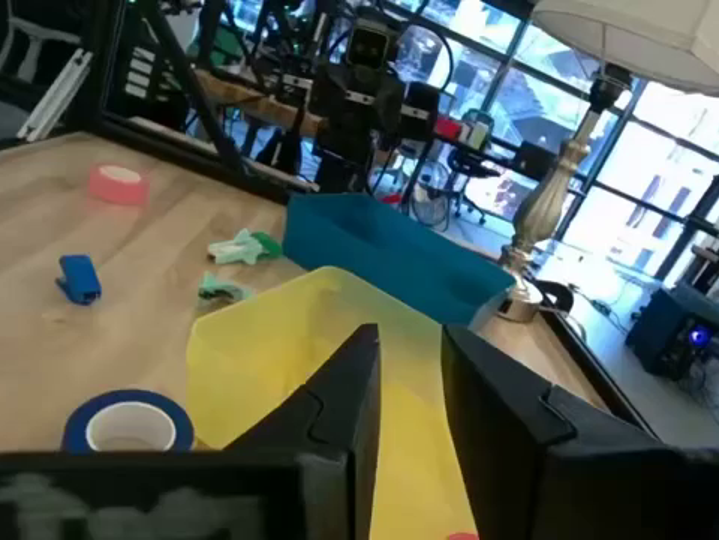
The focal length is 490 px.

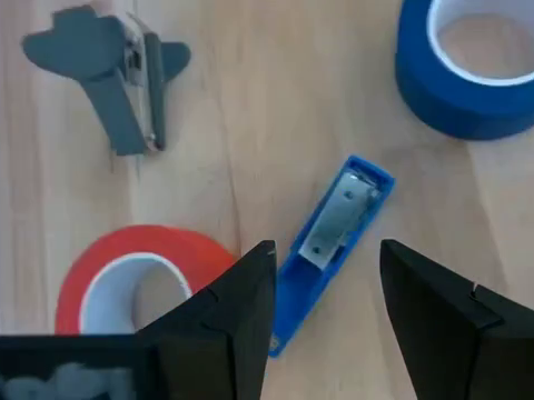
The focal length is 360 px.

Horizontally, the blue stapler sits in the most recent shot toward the right.
